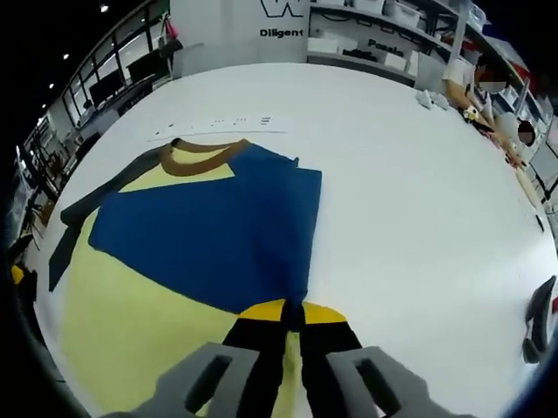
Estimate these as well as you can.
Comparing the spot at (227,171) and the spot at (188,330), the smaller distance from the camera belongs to the spot at (188,330).
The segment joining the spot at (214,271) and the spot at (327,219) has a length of 10.8 centimeters.
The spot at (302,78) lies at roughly 40.7 centimeters from the camera.
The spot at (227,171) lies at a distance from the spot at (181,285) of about 12.8 centimeters.
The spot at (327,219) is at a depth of 16.6 centimeters.
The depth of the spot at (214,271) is 13.2 centimeters.
